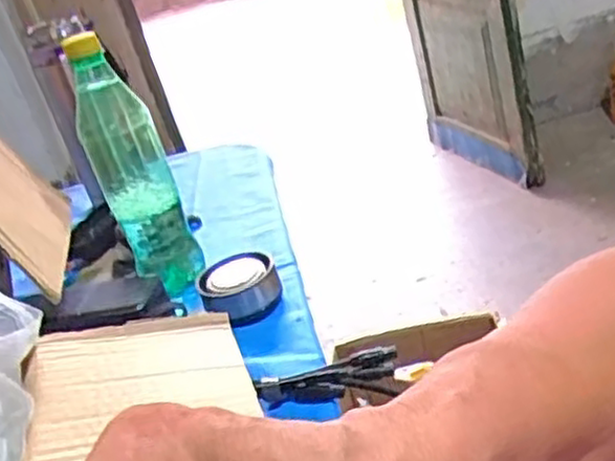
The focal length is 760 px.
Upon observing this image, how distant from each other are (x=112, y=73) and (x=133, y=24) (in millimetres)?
1198

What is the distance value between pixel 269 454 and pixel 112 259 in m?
0.636

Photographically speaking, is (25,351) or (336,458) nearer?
(336,458)

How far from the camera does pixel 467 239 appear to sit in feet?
5.813

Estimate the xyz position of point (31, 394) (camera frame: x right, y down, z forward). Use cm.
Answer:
(-15.8, 9.4, 44.3)

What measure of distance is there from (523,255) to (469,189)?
0.989ft

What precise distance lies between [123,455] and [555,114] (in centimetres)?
209.1

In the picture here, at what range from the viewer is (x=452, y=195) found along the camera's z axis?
6.357 ft

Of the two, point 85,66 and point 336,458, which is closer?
point 336,458

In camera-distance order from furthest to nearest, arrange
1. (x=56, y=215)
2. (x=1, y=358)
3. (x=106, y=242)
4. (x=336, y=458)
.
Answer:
(x=106, y=242), (x=56, y=215), (x=1, y=358), (x=336, y=458)

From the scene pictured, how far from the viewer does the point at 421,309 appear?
1674 millimetres

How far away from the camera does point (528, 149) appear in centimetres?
179.3

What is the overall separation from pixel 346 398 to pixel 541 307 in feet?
0.767

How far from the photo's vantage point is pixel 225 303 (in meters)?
0.607

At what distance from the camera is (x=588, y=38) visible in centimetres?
204.5

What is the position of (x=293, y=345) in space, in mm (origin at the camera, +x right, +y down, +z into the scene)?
(-10, 88, 579)

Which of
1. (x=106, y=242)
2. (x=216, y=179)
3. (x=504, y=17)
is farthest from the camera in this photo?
(x=504, y=17)

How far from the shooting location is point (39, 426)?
1.371 feet

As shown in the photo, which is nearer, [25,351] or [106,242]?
[25,351]

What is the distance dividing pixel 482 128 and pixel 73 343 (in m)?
1.623

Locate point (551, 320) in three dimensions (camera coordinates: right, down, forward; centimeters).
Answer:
(9.5, 3.5, 29.1)

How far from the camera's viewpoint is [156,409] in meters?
0.175

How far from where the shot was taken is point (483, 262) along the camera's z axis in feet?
5.596
